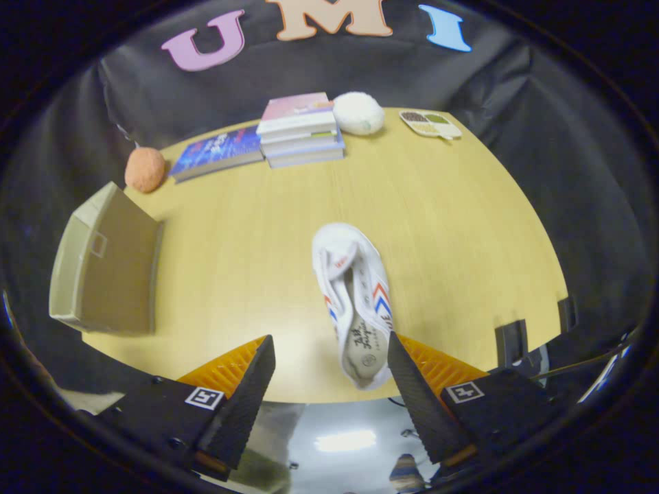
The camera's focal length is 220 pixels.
lens-to-point (364, 305) distance - 10 in
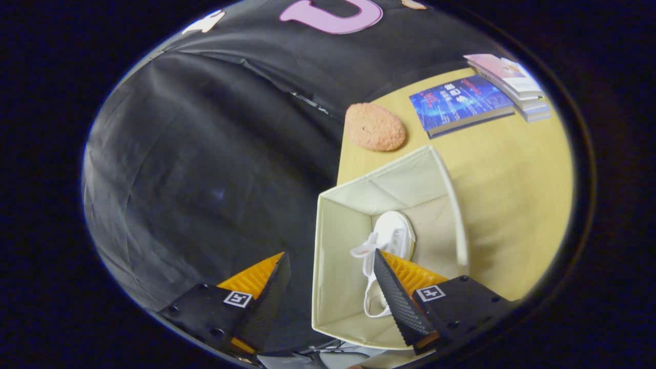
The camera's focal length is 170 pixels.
lens-to-point (363, 276) distance - 11 in
